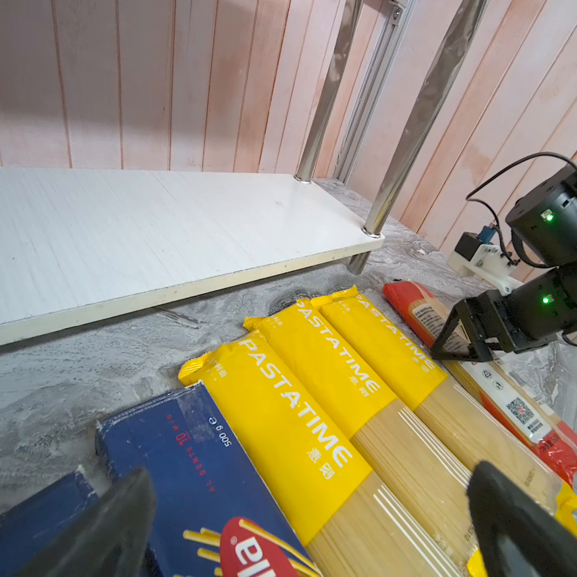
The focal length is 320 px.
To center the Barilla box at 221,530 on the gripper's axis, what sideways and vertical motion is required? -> Shift 4.7 centimetres to the left and 9.2 centimetres down.
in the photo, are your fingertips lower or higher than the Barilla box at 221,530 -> In the photo, the fingertips appear higher than the Barilla box at 221,530.
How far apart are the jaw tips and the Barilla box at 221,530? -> It's 11.0 centimetres.
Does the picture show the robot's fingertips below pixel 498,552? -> No.
